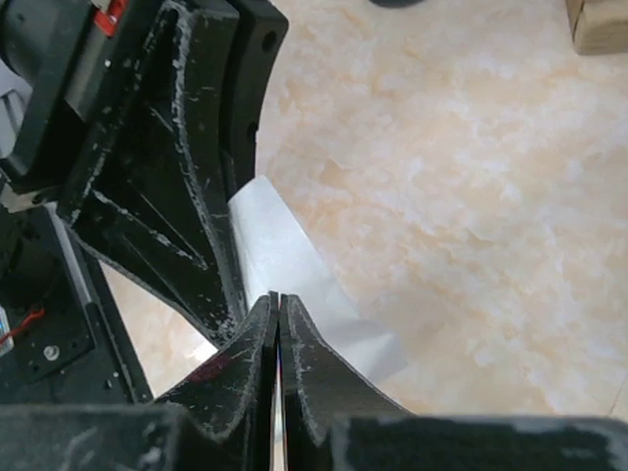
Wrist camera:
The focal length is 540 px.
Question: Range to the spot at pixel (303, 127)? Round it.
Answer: The spot at pixel (303, 127) appears at a camera distance of 22 inches.

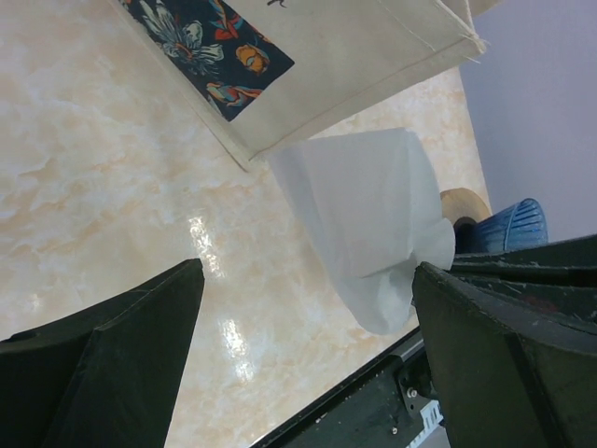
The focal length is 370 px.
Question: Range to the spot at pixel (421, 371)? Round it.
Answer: The spot at pixel (421, 371) appears at a camera distance of 20 inches.

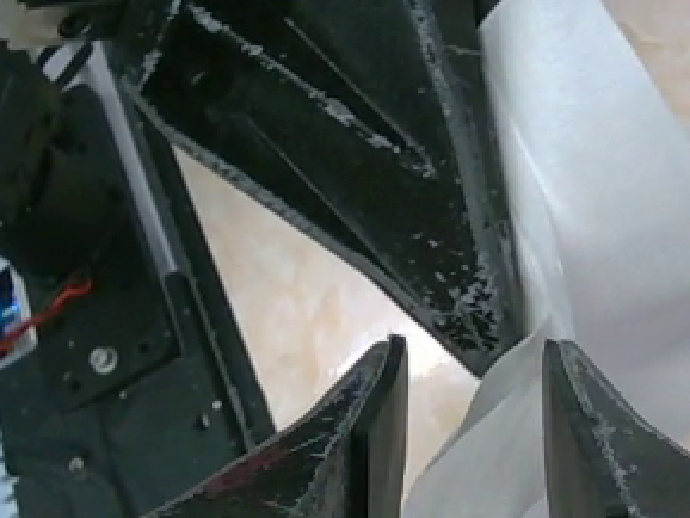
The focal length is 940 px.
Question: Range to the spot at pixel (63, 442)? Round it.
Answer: The spot at pixel (63, 442) appears at a camera distance of 20 inches.

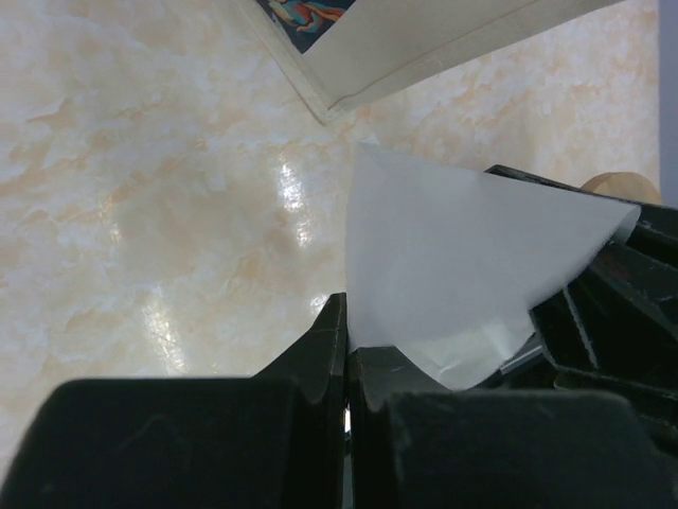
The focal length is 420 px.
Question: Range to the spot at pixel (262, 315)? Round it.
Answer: The spot at pixel (262, 315) appears at a camera distance of 13 inches.

